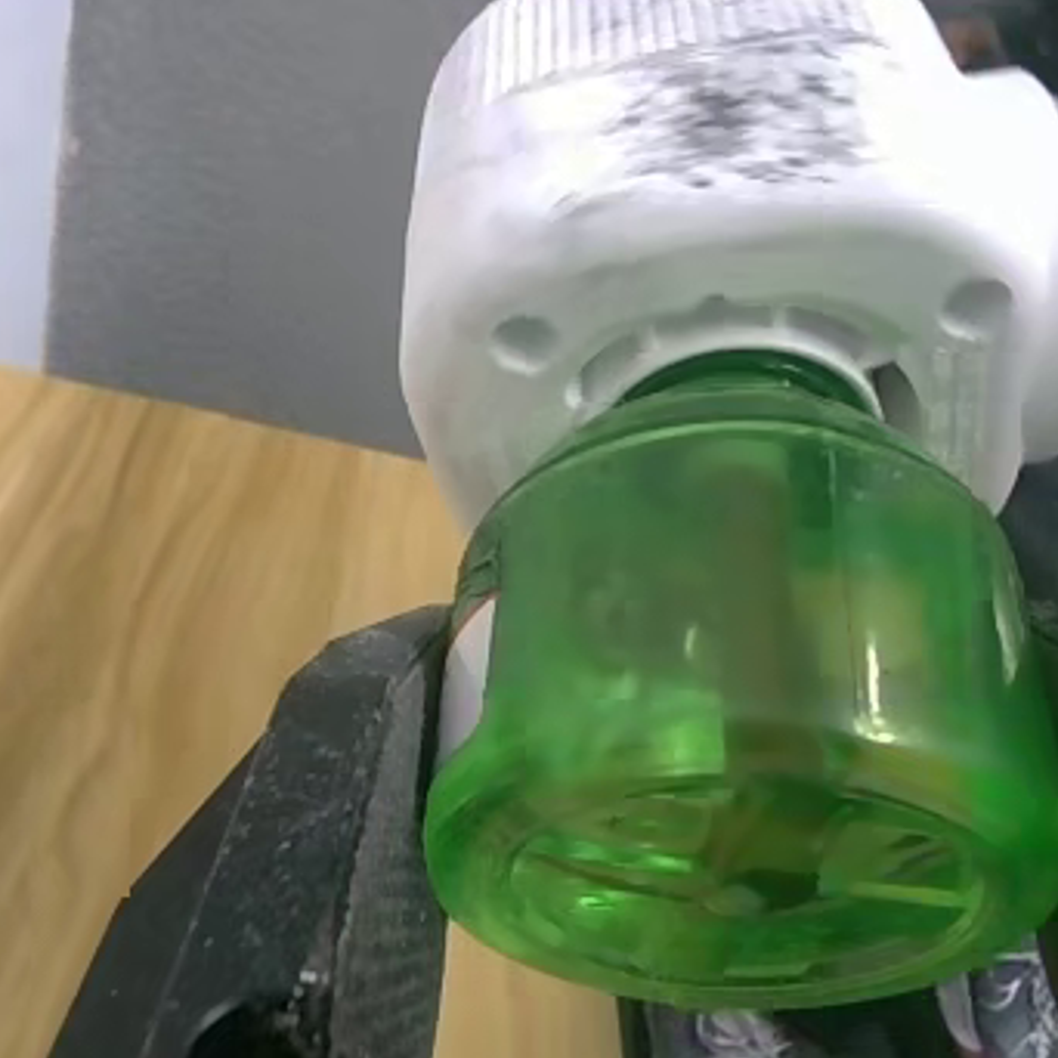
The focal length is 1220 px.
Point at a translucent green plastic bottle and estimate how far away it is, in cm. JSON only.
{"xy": [759, 781], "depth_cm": 6.7}
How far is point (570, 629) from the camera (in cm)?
7.4
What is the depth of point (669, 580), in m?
0.073
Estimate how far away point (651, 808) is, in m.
0.071
